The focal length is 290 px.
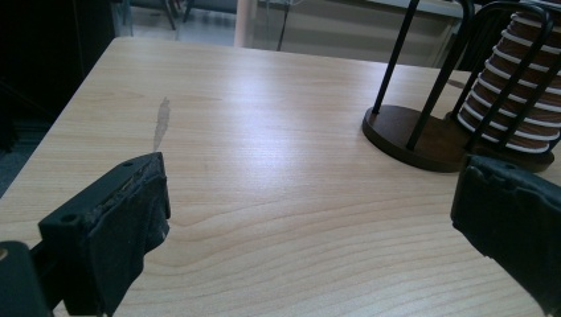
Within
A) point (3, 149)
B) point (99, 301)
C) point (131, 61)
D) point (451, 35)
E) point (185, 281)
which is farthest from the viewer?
point (451, 35)

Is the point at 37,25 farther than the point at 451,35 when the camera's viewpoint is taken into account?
No

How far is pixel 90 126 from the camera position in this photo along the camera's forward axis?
0.216m

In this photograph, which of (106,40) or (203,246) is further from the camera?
(106,40)

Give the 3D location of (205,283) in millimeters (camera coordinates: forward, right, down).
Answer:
(132, -35, 58)

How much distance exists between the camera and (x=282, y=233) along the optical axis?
16.4 centimetres

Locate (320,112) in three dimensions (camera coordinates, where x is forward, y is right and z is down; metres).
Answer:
(0.305, 0.043, -0.049)

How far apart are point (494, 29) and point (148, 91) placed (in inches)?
62.36

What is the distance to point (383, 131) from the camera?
0.268 metres

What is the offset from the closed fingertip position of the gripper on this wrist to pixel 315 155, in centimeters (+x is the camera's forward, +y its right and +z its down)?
(12.5, 1.9, -0.5)

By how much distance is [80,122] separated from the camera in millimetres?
218

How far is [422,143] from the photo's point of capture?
261mm

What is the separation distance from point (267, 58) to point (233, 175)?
0.935 feet

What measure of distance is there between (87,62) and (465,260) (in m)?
1.376

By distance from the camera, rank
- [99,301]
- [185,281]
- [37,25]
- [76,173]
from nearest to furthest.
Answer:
[99,301] → [185,281] → [76,173] → [37,25]

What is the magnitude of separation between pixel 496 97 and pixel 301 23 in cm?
138.5

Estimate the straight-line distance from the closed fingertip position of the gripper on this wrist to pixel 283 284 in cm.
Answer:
6.5

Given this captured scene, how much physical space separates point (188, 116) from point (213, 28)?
3.226 m

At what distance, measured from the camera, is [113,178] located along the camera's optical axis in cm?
7.1

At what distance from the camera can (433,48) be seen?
1.767 metres

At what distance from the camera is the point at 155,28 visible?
109.70 inches

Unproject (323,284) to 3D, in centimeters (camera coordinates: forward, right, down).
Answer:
(14.2, 2.1, 6.2)

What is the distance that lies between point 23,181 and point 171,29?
3.136 m

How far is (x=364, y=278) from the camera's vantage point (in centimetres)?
14.8

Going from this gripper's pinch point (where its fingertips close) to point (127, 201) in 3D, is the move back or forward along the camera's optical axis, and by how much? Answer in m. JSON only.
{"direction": "back", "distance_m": 0.043}

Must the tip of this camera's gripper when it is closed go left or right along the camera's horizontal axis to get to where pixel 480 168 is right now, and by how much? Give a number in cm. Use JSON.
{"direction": "right", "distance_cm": 4.6}

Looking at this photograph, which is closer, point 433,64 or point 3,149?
point 3,149
